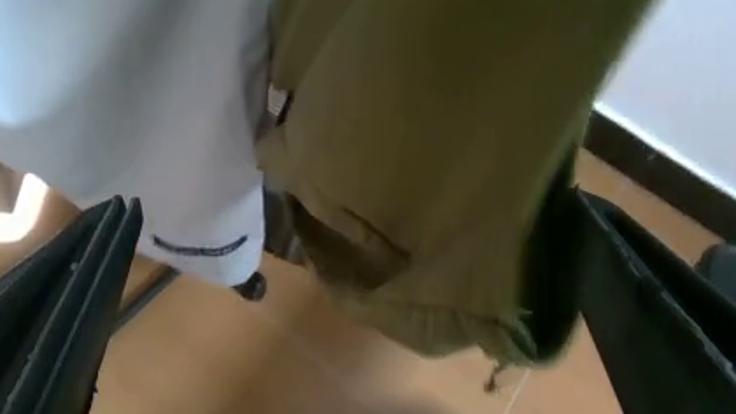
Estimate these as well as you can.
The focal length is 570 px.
Looking at this photo, what's the depth of the point at column 677, row 83 in cm? Round it.
123 cm

closer one? the point at column 198, row 34 / the point at column 190, row 344
the point at column 198, row 34

What's the range from the camera to the point at column 239, row 334 in cm? Round it.
85 cm

